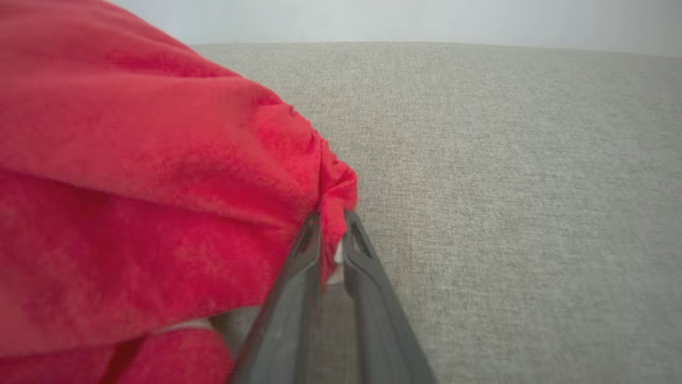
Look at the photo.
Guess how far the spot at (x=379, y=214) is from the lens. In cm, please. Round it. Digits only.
11
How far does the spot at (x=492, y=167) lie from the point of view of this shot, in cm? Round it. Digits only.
12
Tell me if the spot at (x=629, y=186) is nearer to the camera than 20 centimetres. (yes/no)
yes
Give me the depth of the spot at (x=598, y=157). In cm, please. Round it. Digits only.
13
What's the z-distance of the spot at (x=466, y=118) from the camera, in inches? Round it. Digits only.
6
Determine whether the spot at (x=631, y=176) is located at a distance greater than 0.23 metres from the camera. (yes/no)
no
